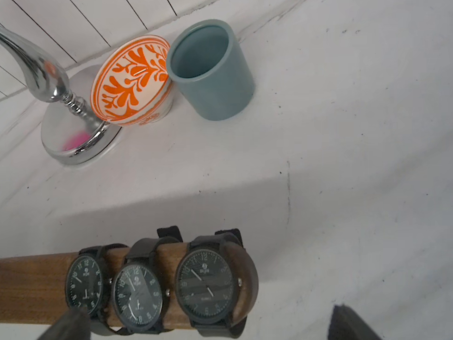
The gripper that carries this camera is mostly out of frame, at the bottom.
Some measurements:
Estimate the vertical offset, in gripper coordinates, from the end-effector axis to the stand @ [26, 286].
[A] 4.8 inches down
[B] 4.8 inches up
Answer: A
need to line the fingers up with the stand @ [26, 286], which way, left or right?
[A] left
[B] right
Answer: A
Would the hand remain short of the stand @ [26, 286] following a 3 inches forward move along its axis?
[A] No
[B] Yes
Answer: B
